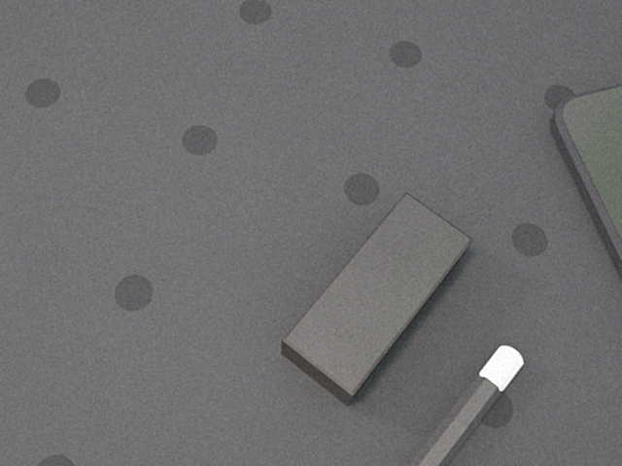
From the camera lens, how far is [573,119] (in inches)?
9.82

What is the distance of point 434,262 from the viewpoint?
0.218 metres

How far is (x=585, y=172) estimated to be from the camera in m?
0.242

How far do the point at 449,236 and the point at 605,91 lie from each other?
0.081 m

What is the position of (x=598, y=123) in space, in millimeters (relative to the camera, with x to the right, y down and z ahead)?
(93, -35, 249)

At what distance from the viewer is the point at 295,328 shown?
0.209 metres

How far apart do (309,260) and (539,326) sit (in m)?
0.071

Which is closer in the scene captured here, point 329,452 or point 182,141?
point 329,452

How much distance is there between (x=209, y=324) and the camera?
22.6cm

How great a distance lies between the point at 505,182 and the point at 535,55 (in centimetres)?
5.2

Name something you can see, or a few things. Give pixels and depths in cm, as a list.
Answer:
- block [374, 298]: 21.3 cm

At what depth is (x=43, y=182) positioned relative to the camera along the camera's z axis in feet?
0.791

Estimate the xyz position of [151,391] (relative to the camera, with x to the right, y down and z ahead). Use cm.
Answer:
(-4.5, 4.5, 21.7)

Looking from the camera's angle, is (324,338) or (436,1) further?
(436,1)

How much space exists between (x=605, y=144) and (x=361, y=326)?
4.07 inches

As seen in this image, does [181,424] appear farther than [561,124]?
No

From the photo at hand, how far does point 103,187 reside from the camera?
24.1 centimetres

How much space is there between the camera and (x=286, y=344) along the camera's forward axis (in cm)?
20.9
